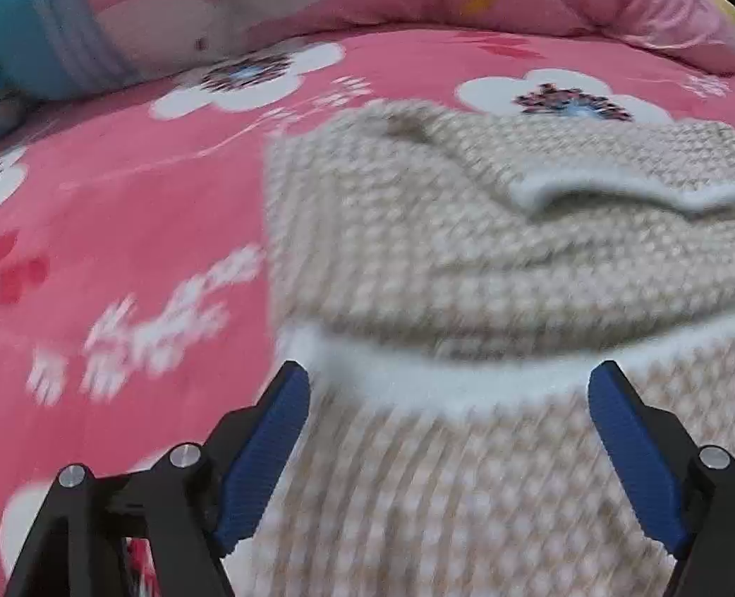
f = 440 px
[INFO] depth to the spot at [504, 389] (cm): 19
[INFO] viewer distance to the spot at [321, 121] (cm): 38
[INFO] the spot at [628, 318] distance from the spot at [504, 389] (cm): 7
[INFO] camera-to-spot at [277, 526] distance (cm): 16
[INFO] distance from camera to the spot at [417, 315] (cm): 20
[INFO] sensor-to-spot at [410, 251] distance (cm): 23
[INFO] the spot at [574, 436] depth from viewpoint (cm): 17
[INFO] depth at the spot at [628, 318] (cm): 19
